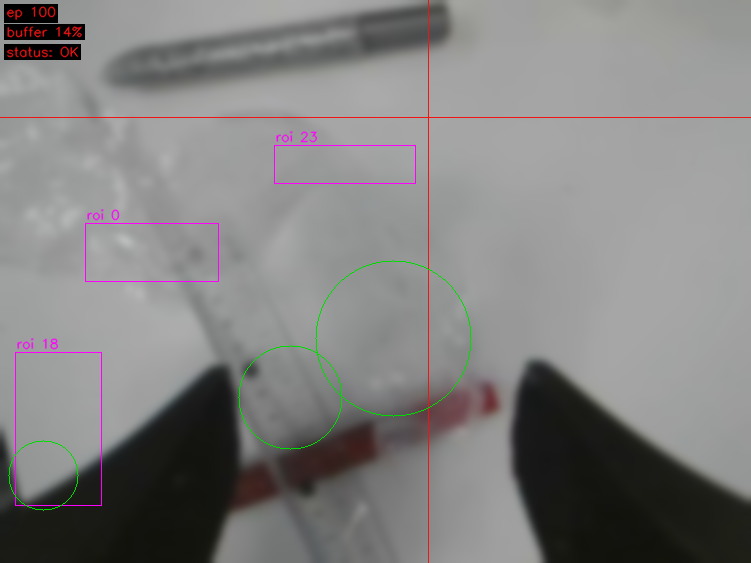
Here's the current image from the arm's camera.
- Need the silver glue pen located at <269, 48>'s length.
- 0.137 m.
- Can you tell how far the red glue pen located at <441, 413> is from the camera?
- I'd say 0.235 m.
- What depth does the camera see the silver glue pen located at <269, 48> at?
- Around 0.214 m.
